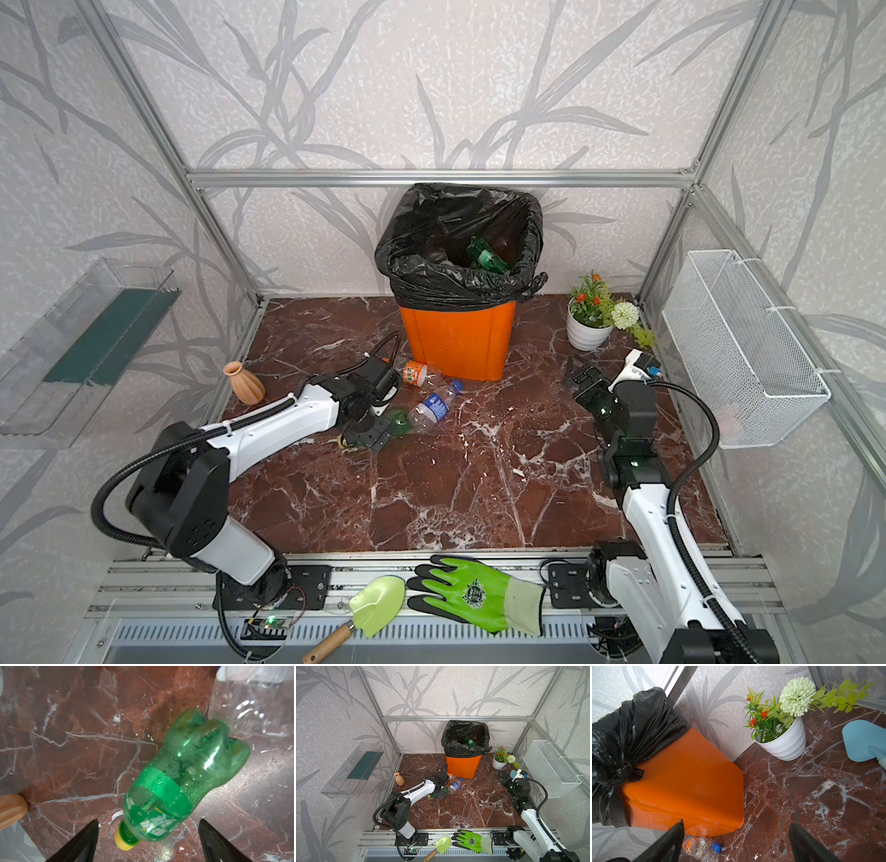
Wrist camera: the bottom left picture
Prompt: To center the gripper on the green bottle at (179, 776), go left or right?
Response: For the green bottle at (179, 776), it's right.

